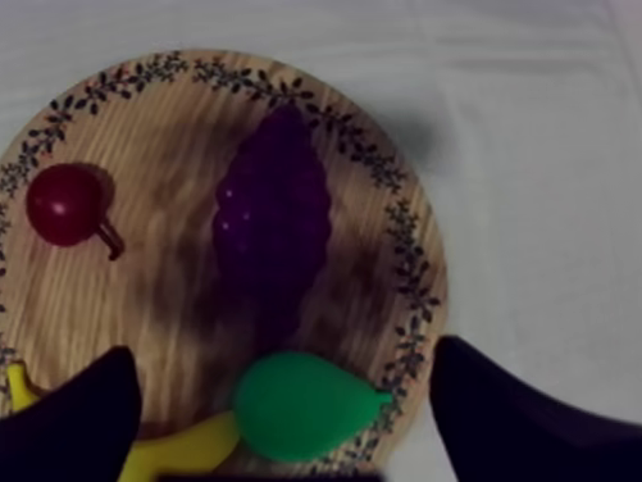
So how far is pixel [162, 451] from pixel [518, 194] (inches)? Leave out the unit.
11.0

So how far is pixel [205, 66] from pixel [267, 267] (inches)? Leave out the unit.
5.4

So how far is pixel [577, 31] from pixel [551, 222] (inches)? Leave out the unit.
6.5

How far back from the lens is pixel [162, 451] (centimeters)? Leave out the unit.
24.8

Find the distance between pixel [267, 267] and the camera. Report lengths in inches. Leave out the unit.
9.9

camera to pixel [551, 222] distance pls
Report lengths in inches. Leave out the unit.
12.9

